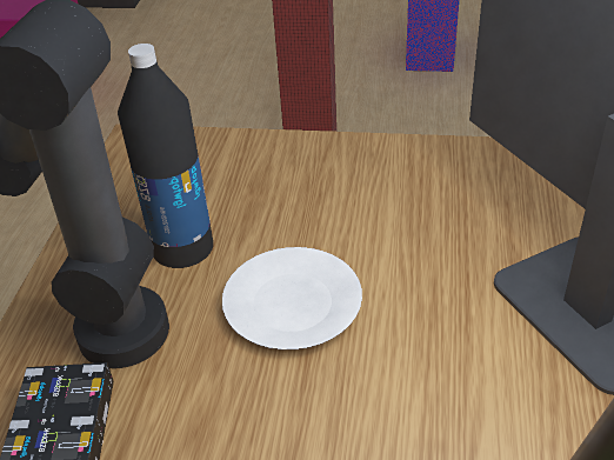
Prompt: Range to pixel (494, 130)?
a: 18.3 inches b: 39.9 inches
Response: b

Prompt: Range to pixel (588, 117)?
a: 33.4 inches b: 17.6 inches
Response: a

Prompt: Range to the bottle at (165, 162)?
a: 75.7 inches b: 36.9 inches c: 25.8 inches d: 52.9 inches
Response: b

